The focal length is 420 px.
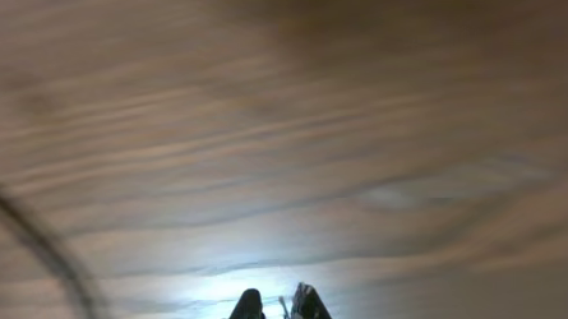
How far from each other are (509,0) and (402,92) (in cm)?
6.0

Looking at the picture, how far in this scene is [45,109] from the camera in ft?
0.648

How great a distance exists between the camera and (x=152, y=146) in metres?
0.199

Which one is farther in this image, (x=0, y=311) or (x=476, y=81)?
(x=0, y=311)

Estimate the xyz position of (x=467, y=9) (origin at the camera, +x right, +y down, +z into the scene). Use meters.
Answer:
(0.081, -0.066, 0.187)

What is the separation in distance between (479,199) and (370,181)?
5.2cm

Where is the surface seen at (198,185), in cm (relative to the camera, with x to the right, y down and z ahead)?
(-4.2, 1.3, 20.0)

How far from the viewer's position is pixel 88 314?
0.210 meters

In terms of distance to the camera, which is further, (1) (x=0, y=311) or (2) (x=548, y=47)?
(1) (x=0, y=311)

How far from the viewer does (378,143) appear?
0.196 metres

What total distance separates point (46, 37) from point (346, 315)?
0.198 meters

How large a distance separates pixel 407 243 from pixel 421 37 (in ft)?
0.315

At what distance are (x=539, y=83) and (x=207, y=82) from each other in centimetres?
15.1

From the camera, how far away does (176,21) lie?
191 millimetres

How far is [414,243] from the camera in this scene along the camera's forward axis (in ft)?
0.660

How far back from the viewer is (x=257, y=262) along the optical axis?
20.4 cm

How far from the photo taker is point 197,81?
0.194 m

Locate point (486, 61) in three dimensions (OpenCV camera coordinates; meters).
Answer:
(0.091, -0.044, 0.190)

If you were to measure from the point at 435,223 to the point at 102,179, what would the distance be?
164mm

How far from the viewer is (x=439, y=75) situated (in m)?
0.191
